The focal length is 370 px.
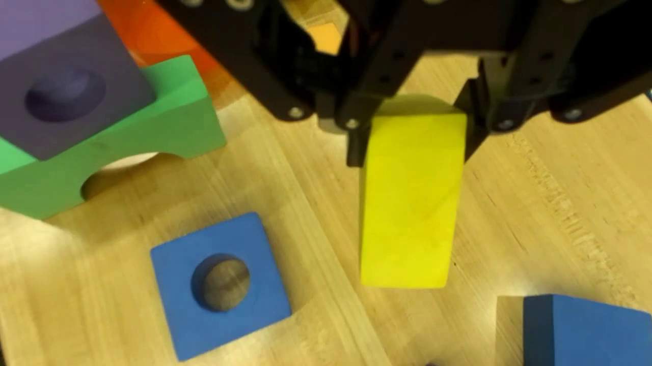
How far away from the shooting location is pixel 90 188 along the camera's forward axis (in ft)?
0.856

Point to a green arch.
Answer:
(204, 127)

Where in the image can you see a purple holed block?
(121, 87)

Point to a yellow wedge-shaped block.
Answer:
(410, 214)
